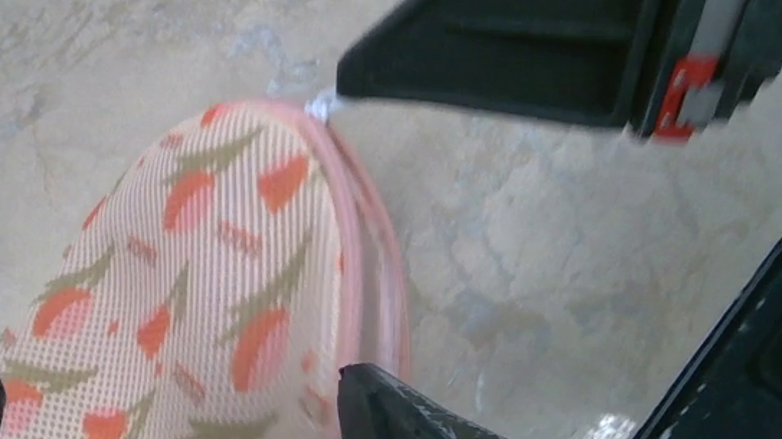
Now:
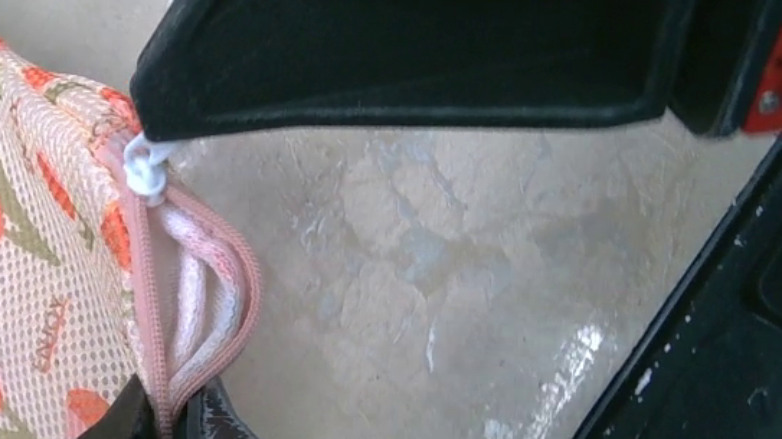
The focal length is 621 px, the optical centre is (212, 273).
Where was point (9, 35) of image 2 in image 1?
[130, 100]
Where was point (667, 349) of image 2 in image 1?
[685, 411]
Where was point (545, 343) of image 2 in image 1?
[578, 397]
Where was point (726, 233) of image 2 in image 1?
[733, 321]
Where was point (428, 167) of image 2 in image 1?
[481, 242]
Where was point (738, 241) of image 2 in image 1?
[742, 327]
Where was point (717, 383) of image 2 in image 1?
out of view
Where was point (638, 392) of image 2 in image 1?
out of view
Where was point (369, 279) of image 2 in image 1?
[428, 330]
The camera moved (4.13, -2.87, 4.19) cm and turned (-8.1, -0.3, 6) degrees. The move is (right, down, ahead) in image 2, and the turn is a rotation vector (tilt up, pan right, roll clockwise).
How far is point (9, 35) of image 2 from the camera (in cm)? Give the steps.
In image 1: (130, 100)
Lens distortion: small
Corrected for the turn = (130, 100) rotated by (8.1, 0.3, -6) degrees = (106, 11)
Disparity in x = 106 − 9 = 97 px
Pixels from centre = 106 − 212 = -106 px
Depth = (focal length × move right − pixels from centre × move ahead) / disparity = (621 × 4.13 − (-106) × 4.19) / 97 = (2564.73 − (-444.14)) / 97 = 3008.87 / 97 = 31.0 cm
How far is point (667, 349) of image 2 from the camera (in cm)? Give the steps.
In image 1: (685, 411)
Lens distortion: small
Corrected for the turn = (685, 411) rotated by (8.1, 0.3, -6) degrees = (690, 272)
Disparity in y = 272 − 349 = -77 px
Pixels from centre = 272 − 273 = -1 px
Depth = (focal length × move down − pixels from centre × move ahead) / disparity = (621 × (-2.87) − (-1) × 4.19) / (-77) = (-1782.27 − (-4.19)) / (-77) = -1778.08 / (-77) = 23.1 cm
